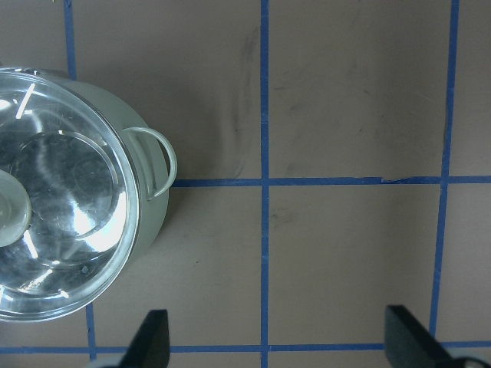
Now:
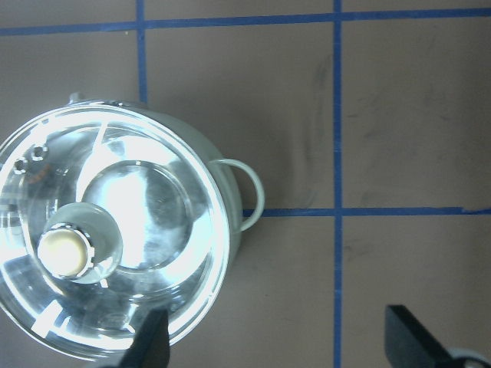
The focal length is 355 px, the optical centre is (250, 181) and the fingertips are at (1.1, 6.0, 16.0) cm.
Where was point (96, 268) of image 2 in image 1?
[2, 232]
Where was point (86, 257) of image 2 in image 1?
out of view
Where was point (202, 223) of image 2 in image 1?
[124, 192]
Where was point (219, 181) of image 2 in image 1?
[132, 148]
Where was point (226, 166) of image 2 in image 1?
[145, 136]
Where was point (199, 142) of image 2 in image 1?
[118, 111]
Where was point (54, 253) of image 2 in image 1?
out of view
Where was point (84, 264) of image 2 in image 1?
out of view
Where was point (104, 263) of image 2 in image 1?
[11, 227]
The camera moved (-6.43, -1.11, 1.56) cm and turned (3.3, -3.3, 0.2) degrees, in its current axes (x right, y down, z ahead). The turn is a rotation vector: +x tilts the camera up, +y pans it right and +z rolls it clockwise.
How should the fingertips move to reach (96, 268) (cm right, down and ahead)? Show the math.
Same point in image 1: (2, 232)
Lens distortion: small
With the camera's turn undone = (2, 232) rotated by (-3.3, 3.3, -0.2) degrees = (29, 252)
Parallax in x = 29 - 96 = -67 px
Pixels from centre = 29 - 250 = -221 px
Depth = (focal length × move right - pixels from centre × move ahead) / parallax = (355 × (-6.43) - (-221) × 1.56) / (-67) = (-2282.65 - (-344.76)) / (-67) = -1937.89 / (-67) = 28.9 cm
Right of the camera = (x - centre x) × depth / focal length = (96 - 250) × 28.9 / 355 = -12.5 cm
Down from the camera = (y - centre y) × depth / focal length = (268 - 181) × 28.9 / 355 = 7.1 cm
From the fingertips = (right, down, depth) - fingertips = (-12.5, 7.1, 28.9) - (1.1, 6.0, 16.0) = (-13.6, 1.1, 12.9) cm
Would closing now pinch that exact spot? no
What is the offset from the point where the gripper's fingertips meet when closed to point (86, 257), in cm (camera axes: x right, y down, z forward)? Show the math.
Same point in image 1: out of view, so can't triangulate
Estimated depth ≈ 27.0 cm
Right of the camera = (x - centre x) × depth / focal length = (86 - 250) × 27.0 / 355 = -12.5 cm
Down from the camera = (y - centre y) × depth / focal length = (257 - 181) × 27.0 / 355 = 5.8 cm
From the fingertips = (right, down, depth) - fingertips = (-12.5, 5.8, 27.0) - (1.1, 6.0, 16.0) = (-13.6, -0.2, 11.0) cm
Would closing now pinch that exact spot? no
